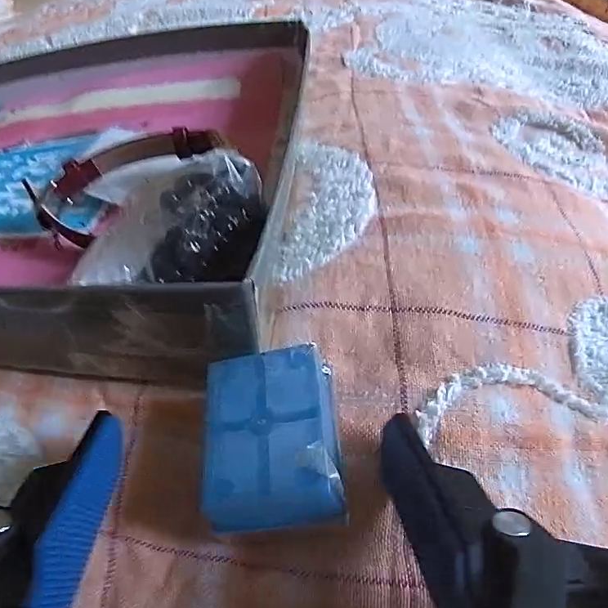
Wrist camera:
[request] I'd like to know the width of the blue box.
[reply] It measures about 30 millimeters.
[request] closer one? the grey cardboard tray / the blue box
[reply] It's the blue box.
